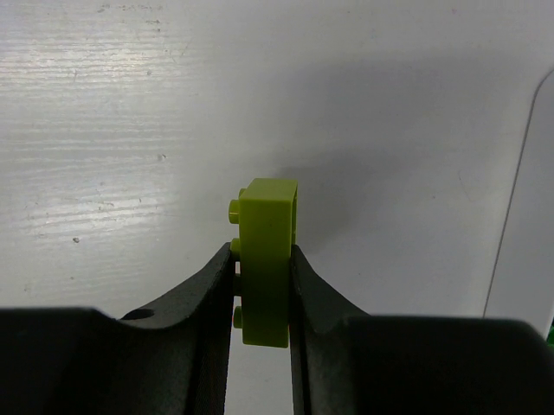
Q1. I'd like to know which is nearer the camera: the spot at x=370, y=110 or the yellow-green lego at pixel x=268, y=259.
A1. the yellow-green lego at pixel x=268, y=259

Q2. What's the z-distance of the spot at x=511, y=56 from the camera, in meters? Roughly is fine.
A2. 0.17 meters

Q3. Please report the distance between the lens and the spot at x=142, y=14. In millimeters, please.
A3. 144 millimeters

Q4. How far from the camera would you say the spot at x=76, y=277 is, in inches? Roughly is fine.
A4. 7 inches

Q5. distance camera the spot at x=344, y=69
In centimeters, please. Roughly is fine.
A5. 16 centimeters

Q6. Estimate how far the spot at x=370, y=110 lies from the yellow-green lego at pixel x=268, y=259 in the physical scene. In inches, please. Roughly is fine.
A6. 4 inches

